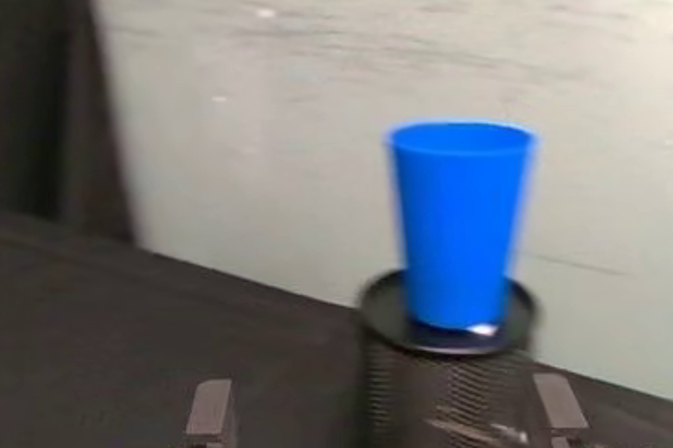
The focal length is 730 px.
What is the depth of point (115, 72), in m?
1.041
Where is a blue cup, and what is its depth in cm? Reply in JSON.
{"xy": [460, 170], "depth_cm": 28.9}
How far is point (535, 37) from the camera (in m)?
0.678
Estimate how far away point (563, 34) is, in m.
0.661
